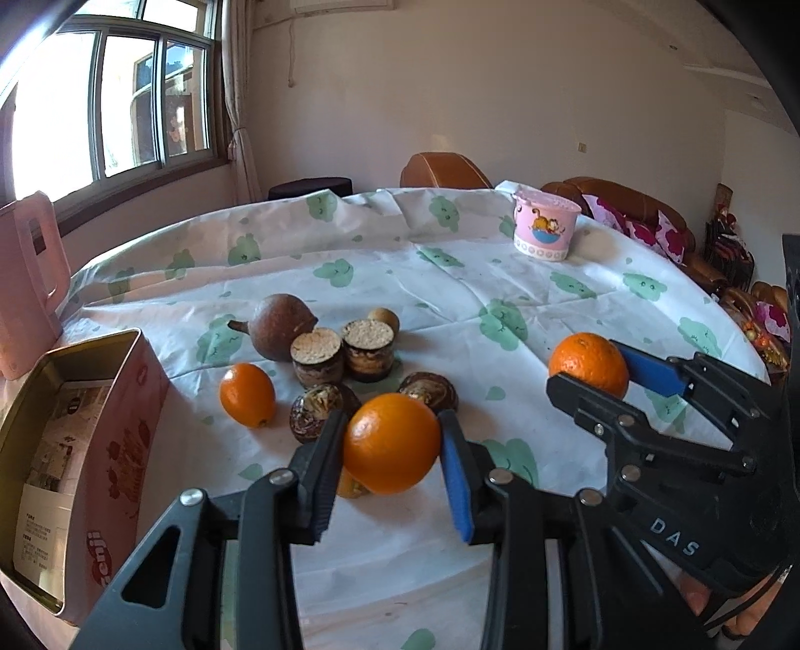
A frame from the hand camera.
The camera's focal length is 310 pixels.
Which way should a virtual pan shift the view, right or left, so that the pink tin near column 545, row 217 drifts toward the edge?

Left

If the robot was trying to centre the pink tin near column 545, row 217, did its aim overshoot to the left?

Yes

